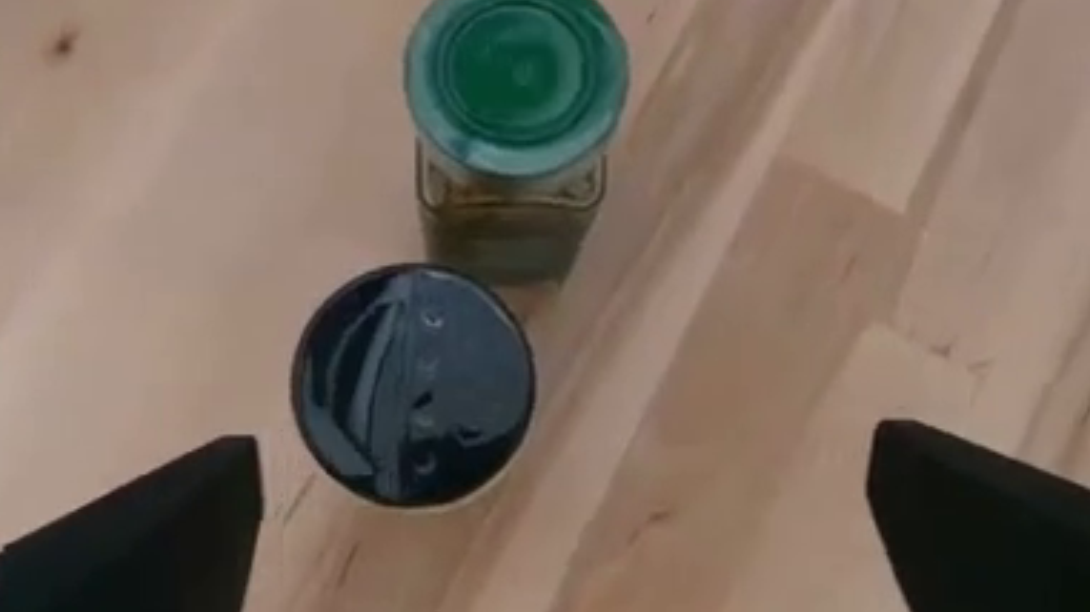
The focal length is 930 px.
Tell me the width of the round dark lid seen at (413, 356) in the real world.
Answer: Looks like 4.3 cm.
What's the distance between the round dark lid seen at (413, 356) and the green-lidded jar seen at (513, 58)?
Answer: Straight line: 6.3 cm.
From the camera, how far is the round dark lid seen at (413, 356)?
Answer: Close to 16.7 cm.
